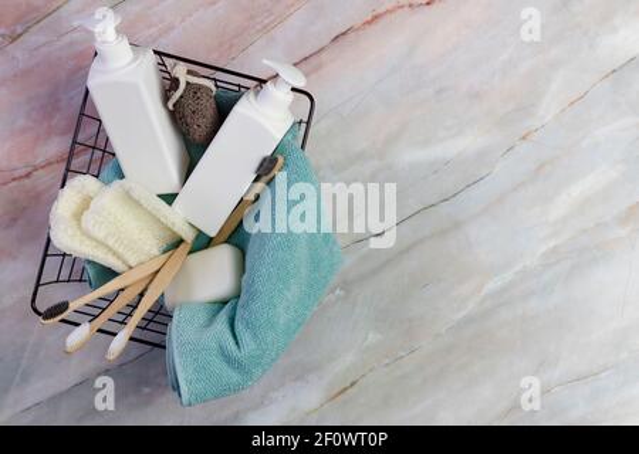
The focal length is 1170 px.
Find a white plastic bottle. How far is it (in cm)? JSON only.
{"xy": [135, 108], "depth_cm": 115.9}
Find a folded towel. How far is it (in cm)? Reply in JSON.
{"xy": [261, 301], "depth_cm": 115.8}
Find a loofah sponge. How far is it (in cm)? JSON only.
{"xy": [73, 227], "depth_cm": 114.0}
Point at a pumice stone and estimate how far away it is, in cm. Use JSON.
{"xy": [193, 107], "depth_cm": 117.3}
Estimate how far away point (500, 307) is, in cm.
141.5
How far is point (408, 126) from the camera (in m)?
1.402
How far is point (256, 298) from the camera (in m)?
1.158
